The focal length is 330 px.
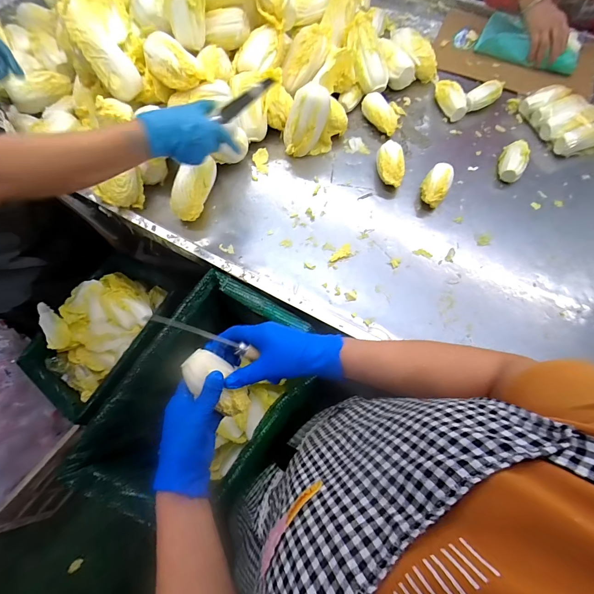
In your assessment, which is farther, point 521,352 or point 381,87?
point 381,87

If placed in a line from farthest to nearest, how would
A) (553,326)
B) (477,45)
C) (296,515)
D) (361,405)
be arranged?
(477,45) → (553,326) → (361,405) → (296,515)

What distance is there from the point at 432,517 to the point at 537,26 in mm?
1148

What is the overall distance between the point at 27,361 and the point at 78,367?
0.359 feet

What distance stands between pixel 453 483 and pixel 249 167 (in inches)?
28.16

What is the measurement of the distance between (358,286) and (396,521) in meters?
0.449

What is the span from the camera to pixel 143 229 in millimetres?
650

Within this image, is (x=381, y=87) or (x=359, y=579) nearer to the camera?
(x=359, y=579)

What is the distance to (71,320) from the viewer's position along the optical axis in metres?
0.859

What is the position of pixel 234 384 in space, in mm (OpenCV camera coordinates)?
(-75, 104, 389)

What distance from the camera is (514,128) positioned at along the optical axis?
80.6 cm

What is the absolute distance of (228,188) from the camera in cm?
72.7

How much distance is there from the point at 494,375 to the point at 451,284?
31.3 cm

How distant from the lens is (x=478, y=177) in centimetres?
73.9

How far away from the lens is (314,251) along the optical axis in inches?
25.68

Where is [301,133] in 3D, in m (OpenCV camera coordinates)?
(0.010, -0.352, 0.705)

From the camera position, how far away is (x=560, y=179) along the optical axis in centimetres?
72.7

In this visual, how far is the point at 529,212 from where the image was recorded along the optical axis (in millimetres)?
712

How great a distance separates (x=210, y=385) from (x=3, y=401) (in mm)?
915

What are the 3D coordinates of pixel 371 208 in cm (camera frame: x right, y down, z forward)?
(15.8, -18.7, 69.7)

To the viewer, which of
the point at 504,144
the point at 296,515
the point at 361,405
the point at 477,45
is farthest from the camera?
the point at 477,45

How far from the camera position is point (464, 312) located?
61.3 cm
